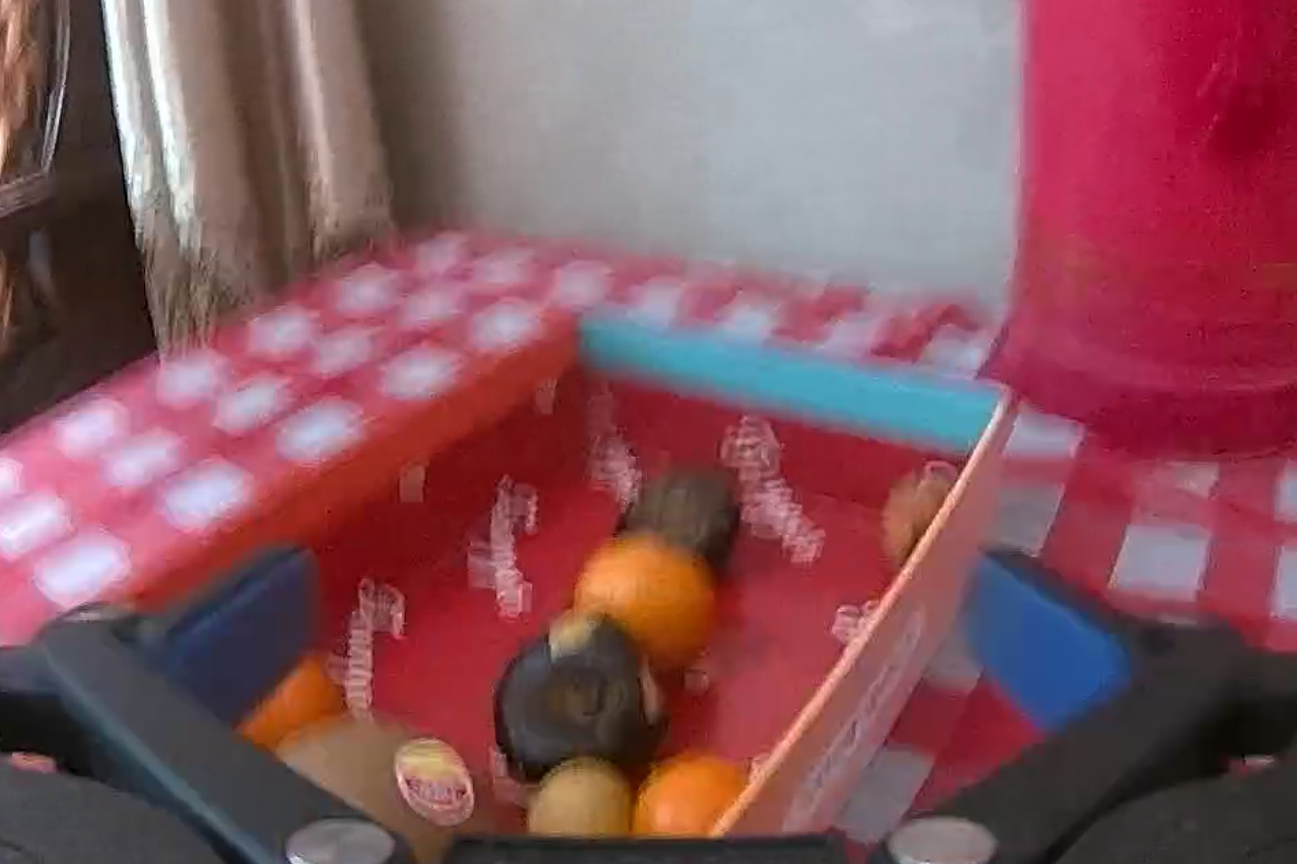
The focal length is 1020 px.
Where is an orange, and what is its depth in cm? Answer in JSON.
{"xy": [651, 586], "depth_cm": 26.7}
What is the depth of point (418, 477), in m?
0.326
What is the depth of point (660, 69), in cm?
60.8
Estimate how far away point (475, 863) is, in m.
0.056
